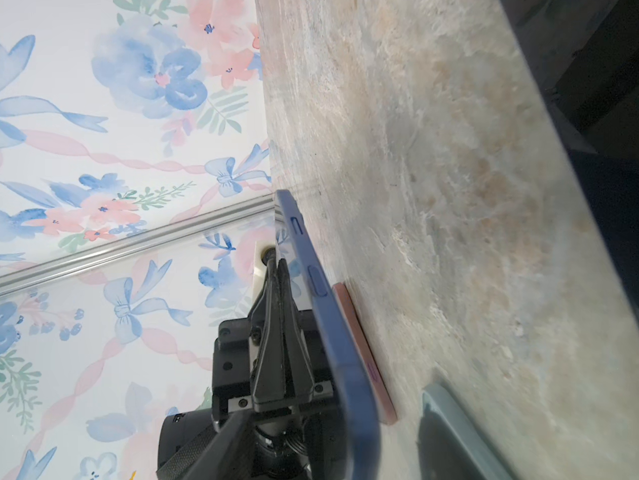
### What depth would a depth sensor at the camera report for the surface at column 443, row 95, in centimeters?
13.7

### How far is the surface at column 227, row 424 located from the surface at column 398, row 112, in centimeters?
15.0

### Tell me the distance from the viewpoint to the surface at column 398, row 112. [centimeters]
17.3

